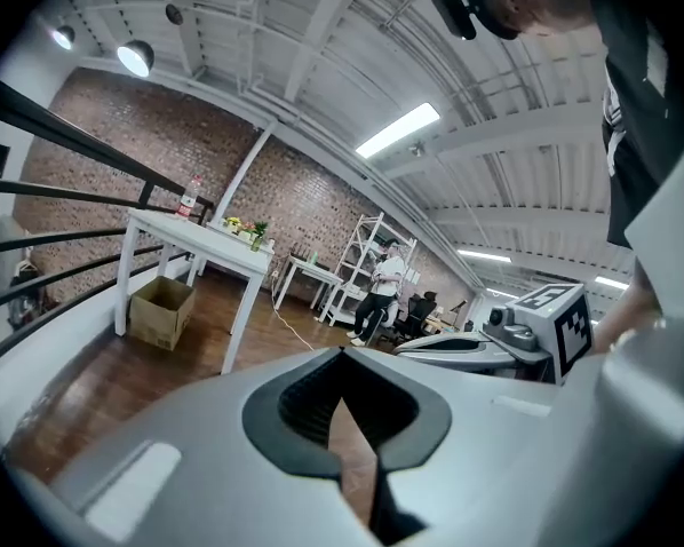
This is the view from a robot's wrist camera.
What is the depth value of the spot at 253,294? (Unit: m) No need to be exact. 0.8
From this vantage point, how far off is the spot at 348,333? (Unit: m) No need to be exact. 2.5
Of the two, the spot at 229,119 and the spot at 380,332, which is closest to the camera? spot at 229,119
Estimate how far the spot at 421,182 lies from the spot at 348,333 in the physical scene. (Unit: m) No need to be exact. 2.8
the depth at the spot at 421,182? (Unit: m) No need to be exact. 2.6
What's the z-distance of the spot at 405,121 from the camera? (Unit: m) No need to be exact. 1.2
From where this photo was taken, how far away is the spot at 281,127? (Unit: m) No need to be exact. 2.0
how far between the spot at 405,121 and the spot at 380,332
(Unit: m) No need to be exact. 3.1
